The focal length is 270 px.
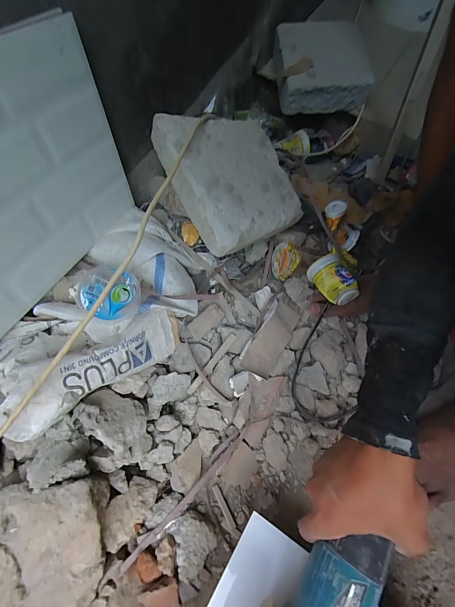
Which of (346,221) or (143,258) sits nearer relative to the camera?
(143,258)

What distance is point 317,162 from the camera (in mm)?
750

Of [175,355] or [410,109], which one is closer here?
[175,355]

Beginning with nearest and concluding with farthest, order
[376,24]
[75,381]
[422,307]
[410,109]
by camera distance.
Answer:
1. [422,307]
2. [75,381]
3. [410,109]
4. [376,24]

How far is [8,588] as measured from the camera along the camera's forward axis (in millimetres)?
291

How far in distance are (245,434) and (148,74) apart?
0.602 meters

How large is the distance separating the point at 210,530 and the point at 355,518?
0.243m

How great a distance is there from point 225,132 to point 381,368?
45.1 cm

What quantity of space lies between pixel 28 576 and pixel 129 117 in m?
0.638

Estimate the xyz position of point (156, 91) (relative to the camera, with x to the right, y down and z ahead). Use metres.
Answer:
(-0.123, -0.368, 0.468)

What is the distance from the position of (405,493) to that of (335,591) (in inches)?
4.32

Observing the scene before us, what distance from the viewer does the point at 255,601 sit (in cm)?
31.2

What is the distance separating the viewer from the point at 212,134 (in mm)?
460

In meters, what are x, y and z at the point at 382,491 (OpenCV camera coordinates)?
(0.136, 0.166, 0.237)

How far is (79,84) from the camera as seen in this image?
315mm

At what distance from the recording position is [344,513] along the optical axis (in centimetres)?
24.5

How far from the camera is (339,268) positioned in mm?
504

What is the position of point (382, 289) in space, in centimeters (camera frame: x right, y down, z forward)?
(18.0, -1.7, 31.4)

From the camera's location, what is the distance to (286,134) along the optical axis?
735 mm

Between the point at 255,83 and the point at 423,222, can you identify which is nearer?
the point at 423,222

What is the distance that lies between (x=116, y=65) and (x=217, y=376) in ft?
1.579

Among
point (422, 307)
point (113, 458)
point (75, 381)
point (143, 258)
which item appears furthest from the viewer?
point (143, 258)

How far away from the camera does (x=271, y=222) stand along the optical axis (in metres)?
0.488
